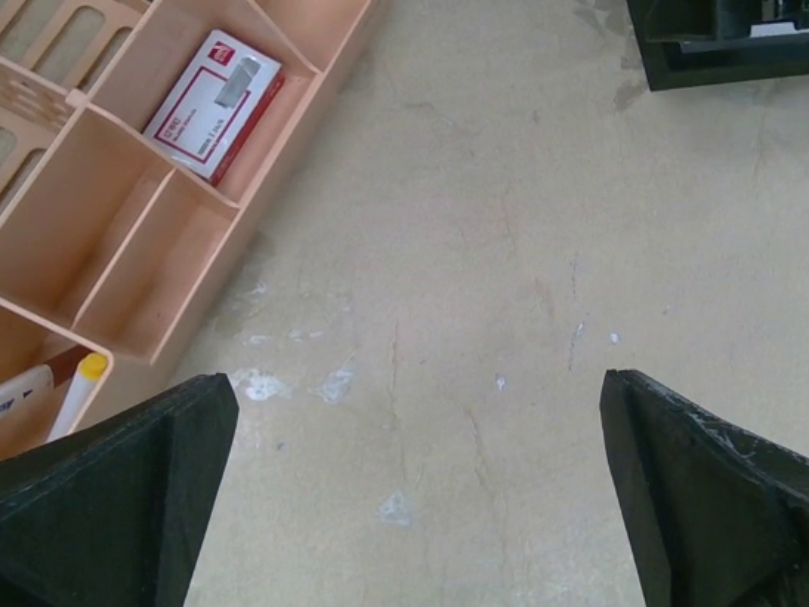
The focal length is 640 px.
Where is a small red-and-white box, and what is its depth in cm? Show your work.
Position in the image: (231, 80)
Endpoints: (178, 80), (251, 127)
Apparent size = sqrt((251 - 178)**2 + (127 - 80)**2) = 87 px
Actual size ~ 4.1 cm
Depth = focal length * actual size / apparent size = 640 * 4.1 / 87 = 30.2 cm
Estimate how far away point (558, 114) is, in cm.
38.0
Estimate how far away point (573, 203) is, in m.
0.371
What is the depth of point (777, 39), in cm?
40.8
